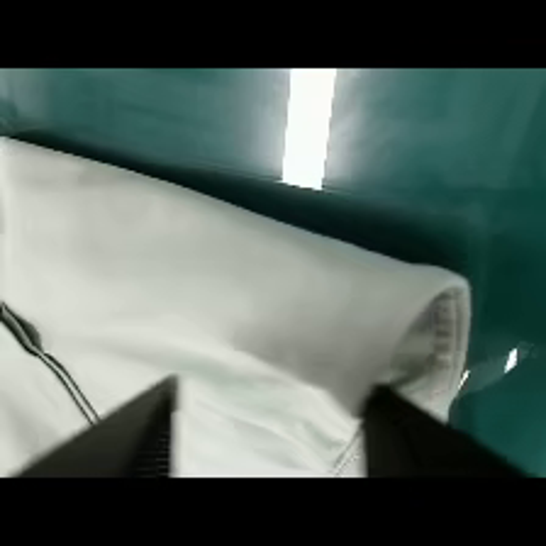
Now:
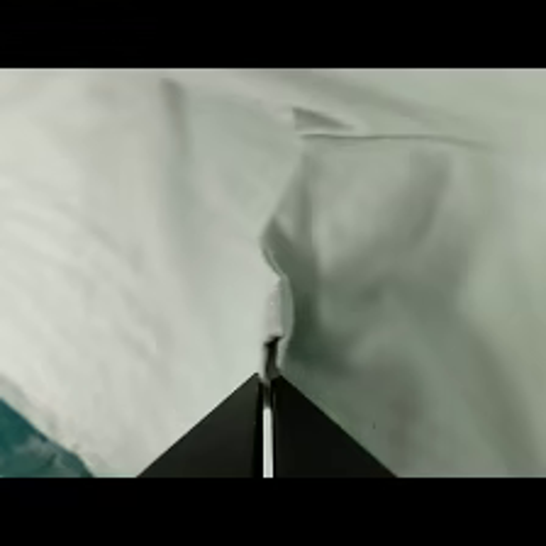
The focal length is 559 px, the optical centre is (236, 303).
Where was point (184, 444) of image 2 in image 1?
on the gripper
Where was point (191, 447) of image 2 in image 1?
on the gripper
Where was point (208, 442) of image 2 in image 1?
on the gripper
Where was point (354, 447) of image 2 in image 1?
on the gripper
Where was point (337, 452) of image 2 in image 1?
on the gripper
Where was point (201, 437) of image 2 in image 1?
on the gripper
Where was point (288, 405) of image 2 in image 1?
on the gripper
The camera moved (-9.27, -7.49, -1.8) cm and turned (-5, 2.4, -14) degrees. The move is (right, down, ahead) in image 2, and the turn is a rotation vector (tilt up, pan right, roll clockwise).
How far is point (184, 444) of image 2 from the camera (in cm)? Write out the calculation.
In image 1: it moves with the camera, so can't triangulate
Depth ≈ 11.9 cm
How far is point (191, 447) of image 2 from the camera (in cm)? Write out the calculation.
In image 1: it moves with the camera, so can't triangulate
Depth ≈ 11.7 cm
